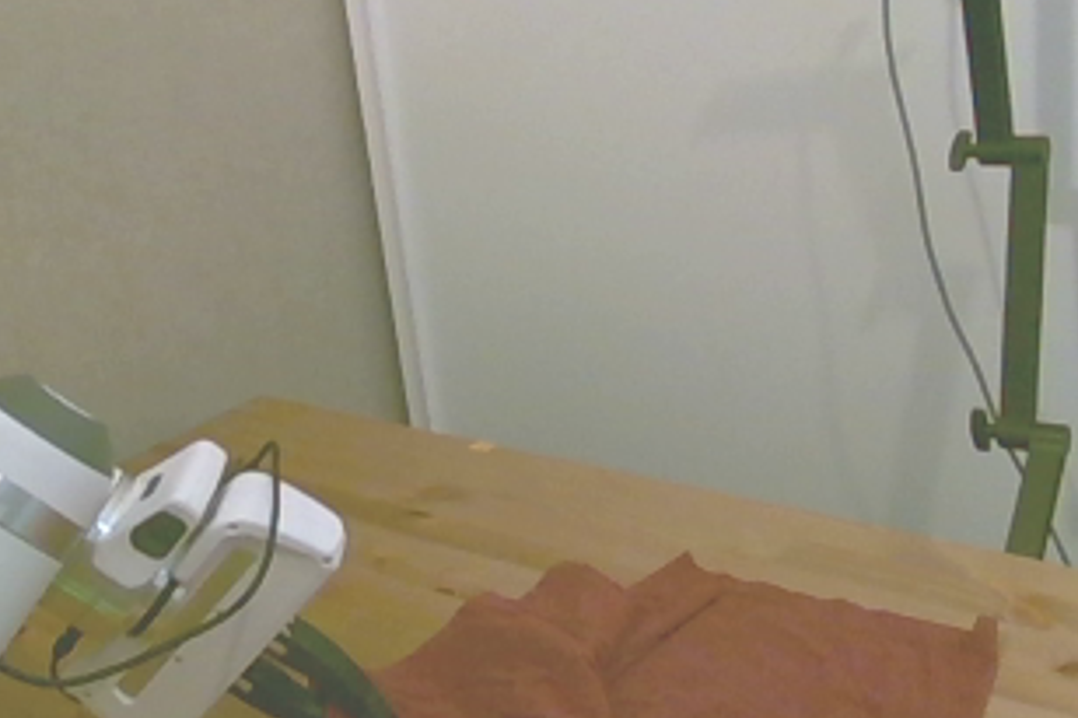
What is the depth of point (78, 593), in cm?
76.0
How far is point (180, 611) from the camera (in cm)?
79.5
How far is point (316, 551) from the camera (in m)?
0.77
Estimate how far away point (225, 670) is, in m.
0.81
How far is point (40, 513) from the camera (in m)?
0.67
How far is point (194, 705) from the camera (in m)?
0.82
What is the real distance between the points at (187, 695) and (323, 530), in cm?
14.3
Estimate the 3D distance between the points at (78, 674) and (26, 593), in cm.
16.7
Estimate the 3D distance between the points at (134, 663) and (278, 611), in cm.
10.1
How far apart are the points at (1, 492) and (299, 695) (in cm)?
25.6
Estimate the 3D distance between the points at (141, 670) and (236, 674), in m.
0.06
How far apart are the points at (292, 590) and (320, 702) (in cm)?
10.0
